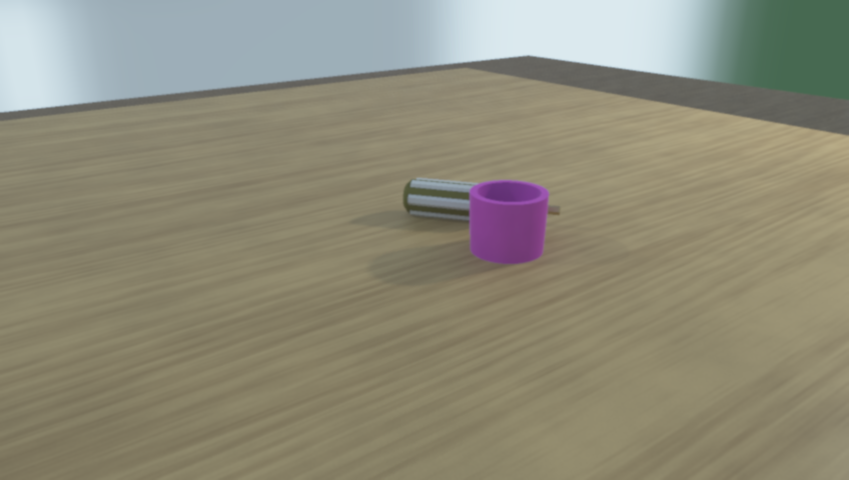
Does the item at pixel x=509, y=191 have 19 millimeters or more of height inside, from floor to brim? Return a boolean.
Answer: True
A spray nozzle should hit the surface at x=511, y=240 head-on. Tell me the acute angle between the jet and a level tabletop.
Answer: 2 degrees.
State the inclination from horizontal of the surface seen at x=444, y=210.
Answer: 67 degrees.
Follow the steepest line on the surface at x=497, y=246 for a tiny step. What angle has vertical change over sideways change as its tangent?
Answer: 88 degrees.
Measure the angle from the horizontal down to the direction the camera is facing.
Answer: 22 degrees.
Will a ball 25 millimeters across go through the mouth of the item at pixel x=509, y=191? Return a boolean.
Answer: True
